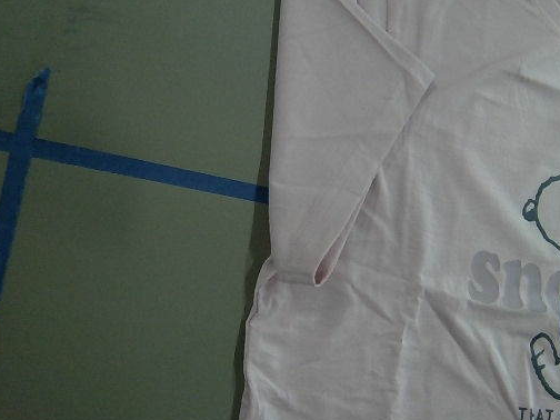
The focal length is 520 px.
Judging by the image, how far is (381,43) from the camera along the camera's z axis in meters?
0.339

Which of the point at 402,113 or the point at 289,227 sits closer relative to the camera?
the point at 289,227

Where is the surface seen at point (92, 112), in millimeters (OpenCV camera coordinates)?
(-99, -51, 275)

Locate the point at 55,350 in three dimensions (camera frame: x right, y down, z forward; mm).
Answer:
(-112, 70, 258)

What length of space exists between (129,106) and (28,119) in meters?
0.050

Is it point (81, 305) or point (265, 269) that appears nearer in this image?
point (81, 305)

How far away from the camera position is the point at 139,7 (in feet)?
0.945

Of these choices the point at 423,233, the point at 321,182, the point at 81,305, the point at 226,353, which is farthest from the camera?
the point at 423,233

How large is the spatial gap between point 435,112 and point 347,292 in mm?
137

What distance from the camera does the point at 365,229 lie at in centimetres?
32.2

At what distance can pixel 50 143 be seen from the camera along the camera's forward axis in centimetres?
26.7

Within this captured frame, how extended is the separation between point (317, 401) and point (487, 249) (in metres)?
0.155

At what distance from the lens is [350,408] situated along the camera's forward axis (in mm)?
308

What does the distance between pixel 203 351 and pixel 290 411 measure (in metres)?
0.062

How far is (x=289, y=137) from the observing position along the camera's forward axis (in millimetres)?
307

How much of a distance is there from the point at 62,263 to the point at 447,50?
0.280 m

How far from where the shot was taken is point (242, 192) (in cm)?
29.8

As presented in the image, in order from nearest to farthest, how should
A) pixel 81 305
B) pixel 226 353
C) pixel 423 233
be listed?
pixel 81 305 < pixel 226 353 < pixel 423 233

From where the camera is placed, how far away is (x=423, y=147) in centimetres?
34.3

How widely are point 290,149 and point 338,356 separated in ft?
0.415

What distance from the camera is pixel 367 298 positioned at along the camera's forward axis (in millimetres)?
317

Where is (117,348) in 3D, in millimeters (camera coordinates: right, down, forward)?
(-84, 72, 268)

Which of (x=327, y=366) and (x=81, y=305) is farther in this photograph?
(x=327, y=366)
